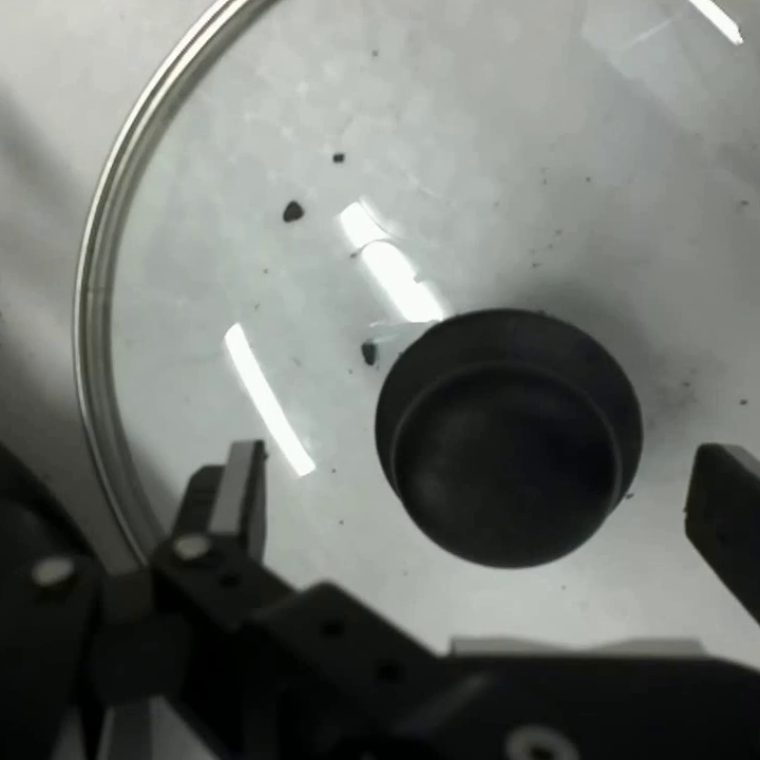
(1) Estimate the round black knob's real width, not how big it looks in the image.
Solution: about 55 mm
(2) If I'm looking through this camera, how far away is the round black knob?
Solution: about 154 mm
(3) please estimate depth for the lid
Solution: about 184 mm
